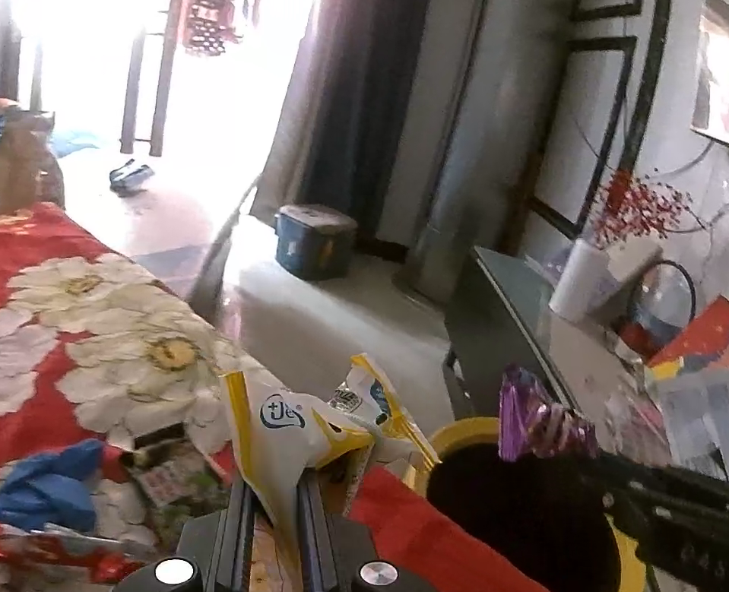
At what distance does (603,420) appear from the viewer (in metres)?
0.729

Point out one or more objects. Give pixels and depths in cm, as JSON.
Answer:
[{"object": "yellow-and-white snack bag", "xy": [302, 435], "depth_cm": 11.4}, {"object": "blue wrapper", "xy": [52, 492], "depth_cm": 17.6}]

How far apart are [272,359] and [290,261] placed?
64.8cm

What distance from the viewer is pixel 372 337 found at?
166.3 centimetres

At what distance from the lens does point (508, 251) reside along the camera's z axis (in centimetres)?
200.7

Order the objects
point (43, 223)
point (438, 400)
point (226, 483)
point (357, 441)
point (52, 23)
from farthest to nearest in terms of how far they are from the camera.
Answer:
point (52, 23)
point (438, 400)
point (43, 223)
point (226, 483)
point (357, 441)

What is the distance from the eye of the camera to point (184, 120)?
2.456 meters

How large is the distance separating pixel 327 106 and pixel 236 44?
1.148m

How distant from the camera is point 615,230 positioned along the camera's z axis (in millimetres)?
1065

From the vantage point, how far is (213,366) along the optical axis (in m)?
0.336

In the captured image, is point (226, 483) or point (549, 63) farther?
point (549, 63)

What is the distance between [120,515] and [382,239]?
212.8 centimetres

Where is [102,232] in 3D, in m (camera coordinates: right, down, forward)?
(-0.543, -0.151, 0.872)

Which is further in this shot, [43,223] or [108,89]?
[108,89]

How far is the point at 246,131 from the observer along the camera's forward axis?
2568 millimetres

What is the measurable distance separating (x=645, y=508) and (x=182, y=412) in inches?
10.79

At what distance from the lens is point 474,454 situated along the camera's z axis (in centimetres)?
47.2

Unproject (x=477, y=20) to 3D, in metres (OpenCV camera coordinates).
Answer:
(0.515, -1.146, 1.659)
